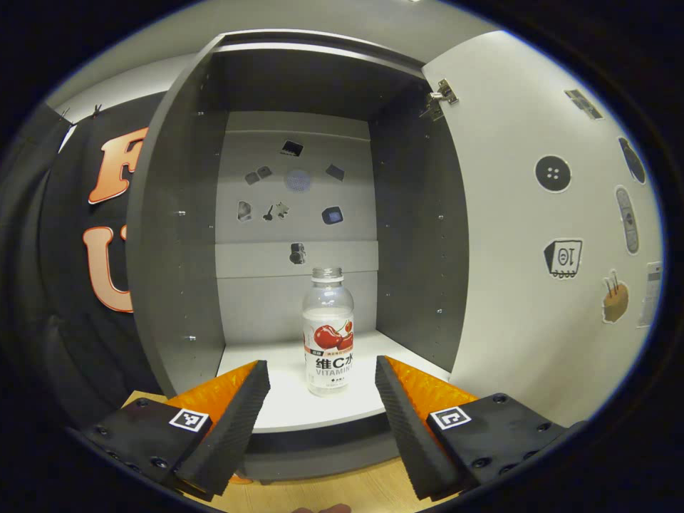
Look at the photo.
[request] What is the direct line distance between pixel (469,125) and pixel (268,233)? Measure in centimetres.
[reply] 42.0 centimetres
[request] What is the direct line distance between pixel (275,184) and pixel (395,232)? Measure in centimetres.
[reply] 27.7 centimetres
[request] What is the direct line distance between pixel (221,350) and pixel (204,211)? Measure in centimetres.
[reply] 29.3 centimetres
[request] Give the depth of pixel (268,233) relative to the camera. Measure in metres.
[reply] 0.448 metres
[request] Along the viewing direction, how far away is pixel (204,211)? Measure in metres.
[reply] 0.312 metres
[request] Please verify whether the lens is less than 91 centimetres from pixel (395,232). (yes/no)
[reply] yes
